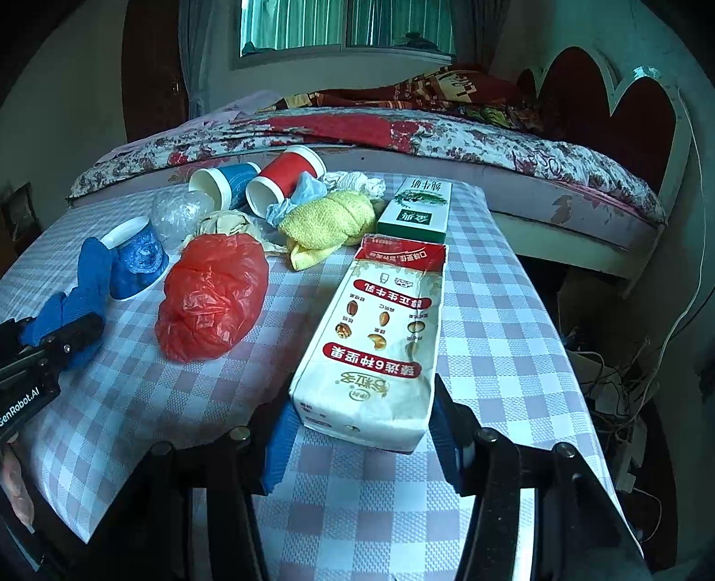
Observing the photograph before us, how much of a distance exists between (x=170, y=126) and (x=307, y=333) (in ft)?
7.931

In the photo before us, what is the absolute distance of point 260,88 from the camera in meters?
1.466

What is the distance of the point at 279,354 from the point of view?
0.155m

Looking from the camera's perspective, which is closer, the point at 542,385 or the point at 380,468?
the point at 380,468

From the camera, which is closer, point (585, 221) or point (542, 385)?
point (542, 385)

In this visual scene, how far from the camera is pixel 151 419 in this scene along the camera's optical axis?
11.4 centimetres

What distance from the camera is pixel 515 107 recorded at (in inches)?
35.35

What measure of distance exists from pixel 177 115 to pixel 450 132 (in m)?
2.169

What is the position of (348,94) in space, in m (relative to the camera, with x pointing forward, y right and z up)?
(1.218, -0.053, 1.051)

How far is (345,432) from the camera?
0.298 feet

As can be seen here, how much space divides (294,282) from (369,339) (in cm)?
11.6

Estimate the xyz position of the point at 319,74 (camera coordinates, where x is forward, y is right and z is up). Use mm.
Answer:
(1421, -252, 1432)

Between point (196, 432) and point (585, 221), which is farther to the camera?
point (585, 221)

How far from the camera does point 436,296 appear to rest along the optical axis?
12.2 centimetres

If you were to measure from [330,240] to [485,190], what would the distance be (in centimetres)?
41.5

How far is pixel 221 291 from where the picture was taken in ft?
0.438

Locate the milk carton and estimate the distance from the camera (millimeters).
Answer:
(382, 341), 105 millimeters

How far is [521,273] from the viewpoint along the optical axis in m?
0.215
